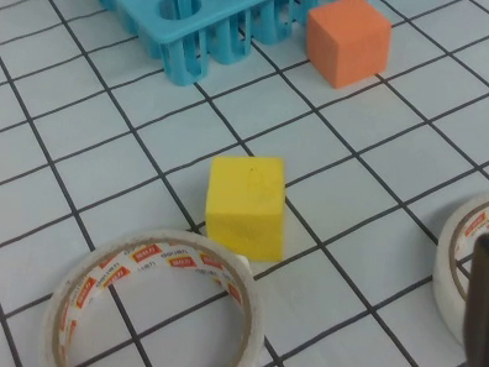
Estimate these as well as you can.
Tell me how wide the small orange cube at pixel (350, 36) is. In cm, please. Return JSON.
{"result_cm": 5.2}

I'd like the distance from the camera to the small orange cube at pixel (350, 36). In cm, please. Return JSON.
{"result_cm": 41.3}

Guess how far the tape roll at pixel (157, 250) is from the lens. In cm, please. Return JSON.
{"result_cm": 33.8}

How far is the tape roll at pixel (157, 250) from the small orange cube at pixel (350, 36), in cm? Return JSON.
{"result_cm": 16.0}

